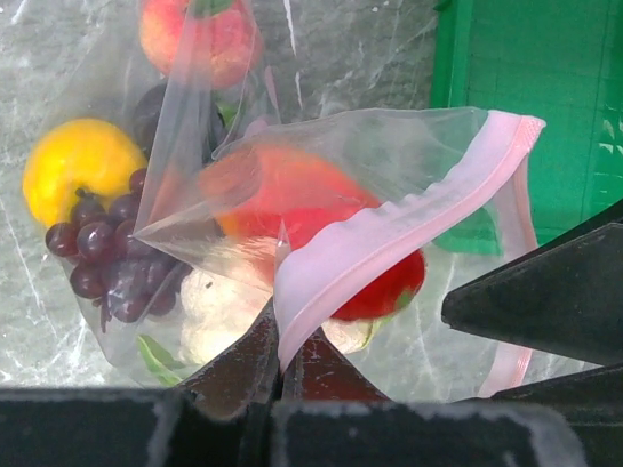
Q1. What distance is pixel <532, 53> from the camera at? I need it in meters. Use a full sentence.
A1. The estimated depth of pixel <532, 53> from the camera is 0.423 m.

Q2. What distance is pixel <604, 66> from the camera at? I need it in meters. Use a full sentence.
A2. The estimated depth of pixel <604, 66> from the camera is 0.441 m.

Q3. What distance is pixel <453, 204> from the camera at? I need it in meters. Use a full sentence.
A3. The estimated depth of pixel <453, 204> from the camera is 0.130 m.

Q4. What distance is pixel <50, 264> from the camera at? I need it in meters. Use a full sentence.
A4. The estimated depth of pixel <50, 264> from the camera is 0.358 m.

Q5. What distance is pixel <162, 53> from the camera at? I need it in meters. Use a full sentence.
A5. The estimated depth of pixel <162, 53> from the camera is 0.354 m.

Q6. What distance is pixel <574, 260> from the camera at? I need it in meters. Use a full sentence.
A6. The estimated depth of pixel <574, 260> from the camera is 0.155 m.

